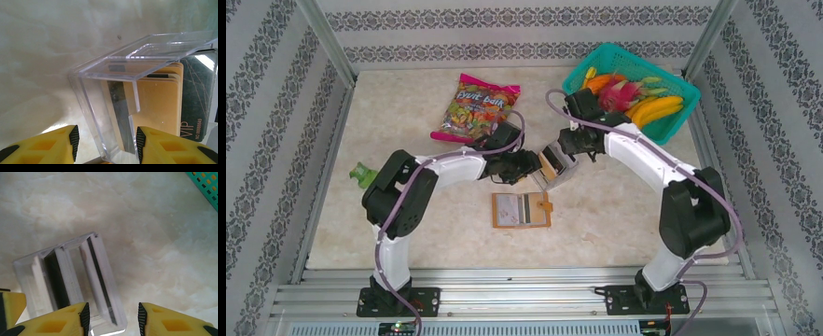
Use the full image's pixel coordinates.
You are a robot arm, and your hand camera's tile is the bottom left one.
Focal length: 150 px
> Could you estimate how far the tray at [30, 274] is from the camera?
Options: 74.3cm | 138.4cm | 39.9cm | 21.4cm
21.4cm
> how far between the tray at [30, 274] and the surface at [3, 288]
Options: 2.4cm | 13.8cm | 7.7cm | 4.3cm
4.3cm
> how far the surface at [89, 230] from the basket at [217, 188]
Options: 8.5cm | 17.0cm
17.0cm
